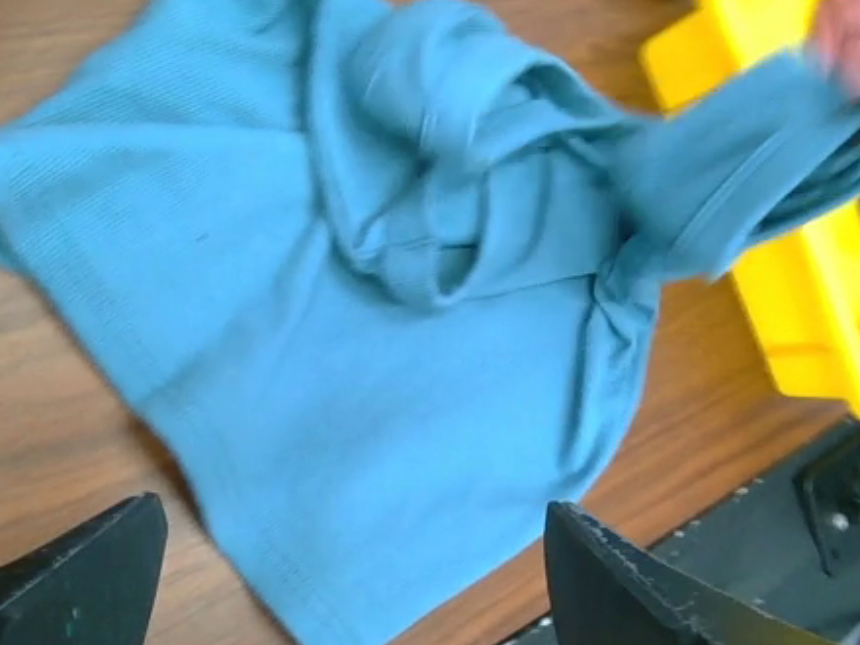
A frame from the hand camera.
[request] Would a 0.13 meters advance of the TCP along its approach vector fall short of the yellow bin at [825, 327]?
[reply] yes
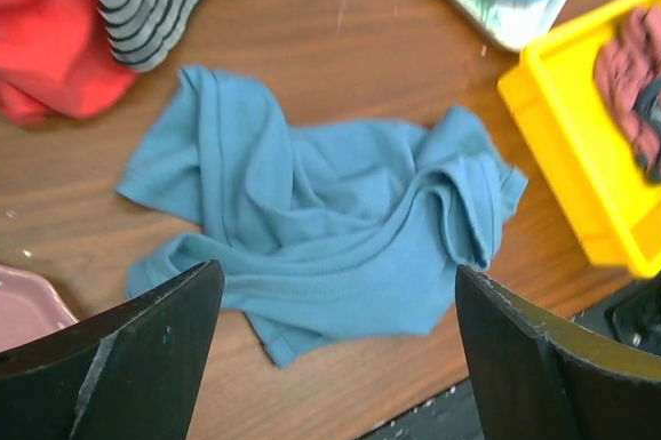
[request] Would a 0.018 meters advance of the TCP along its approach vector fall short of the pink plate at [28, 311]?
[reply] yes
